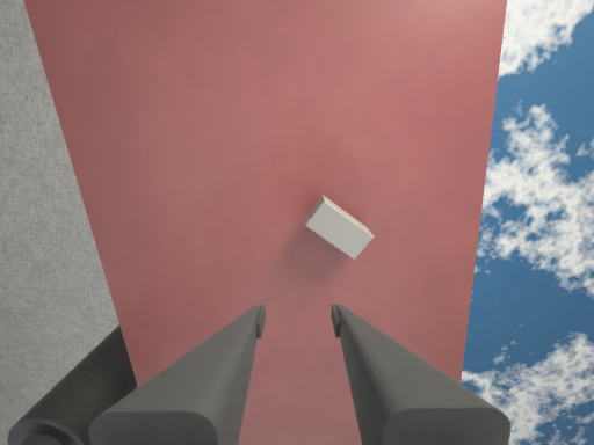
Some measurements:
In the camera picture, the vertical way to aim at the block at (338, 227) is up.
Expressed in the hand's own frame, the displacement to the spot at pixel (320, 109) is 0.7 inches right, 4.7 inches up and 3.9 inches forward.
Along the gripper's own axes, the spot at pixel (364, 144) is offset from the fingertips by 2.2 inches right, 3.6 inches up and 3.9 inches forward.
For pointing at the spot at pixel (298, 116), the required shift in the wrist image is up.
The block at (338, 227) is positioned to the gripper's right.
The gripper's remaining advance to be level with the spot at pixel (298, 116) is 4.0 inches.
